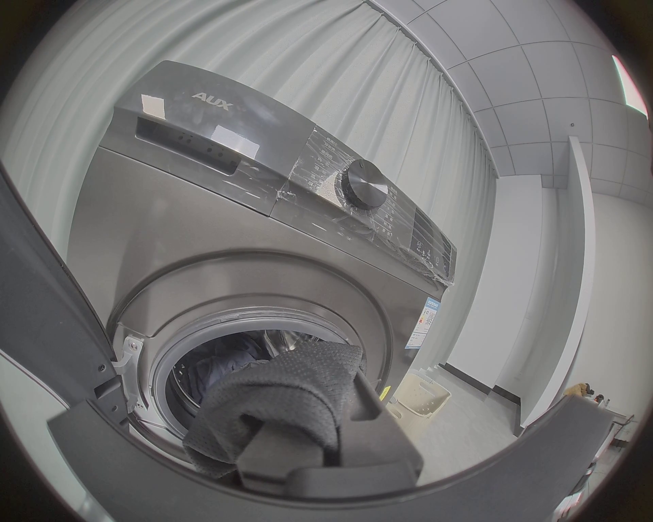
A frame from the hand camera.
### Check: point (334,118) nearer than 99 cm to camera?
yes

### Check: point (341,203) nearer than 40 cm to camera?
yes

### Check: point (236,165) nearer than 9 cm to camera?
no

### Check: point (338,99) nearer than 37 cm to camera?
no

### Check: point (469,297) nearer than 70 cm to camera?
no

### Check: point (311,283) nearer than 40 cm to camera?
yes

